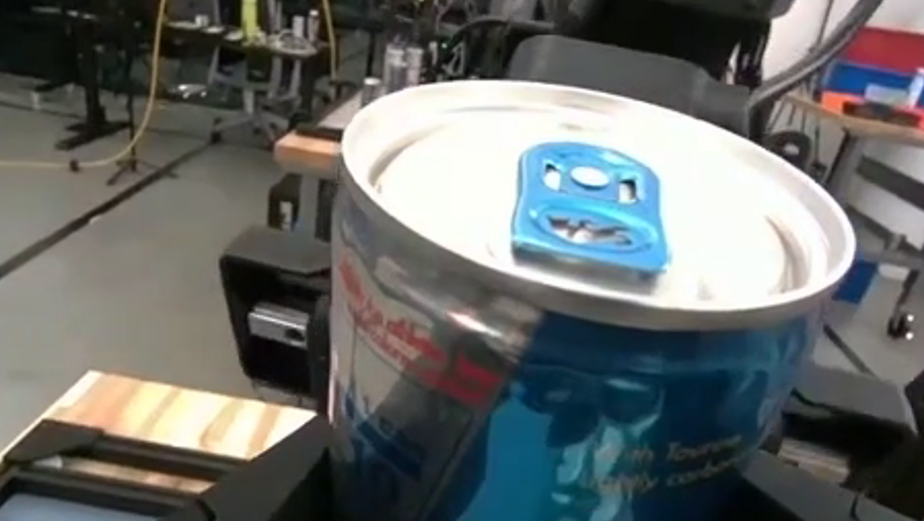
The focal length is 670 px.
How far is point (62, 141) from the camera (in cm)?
375.4
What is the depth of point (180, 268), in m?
2.787
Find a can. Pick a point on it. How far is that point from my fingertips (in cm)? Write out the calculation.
Where the fingertips would meet: pixel (504, 444), depth ~ 11.0 cm
Can: pixel (589, 258), depth ~ 6.0 cm
Forward = object depth - fingertip depth = 6.0 - 11.0 = -5.0 cm
Right of the fingertips ~ 0.3 cm
Down from the fingertips ~ -2.5 cm
Straight-line distance = sqrt(forward**2 + right**2 + down**2) = sqrt((-5.0)**2 + 0.3**2 + (-2.5)**2) = 5.6 cm
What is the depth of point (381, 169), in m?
0.071
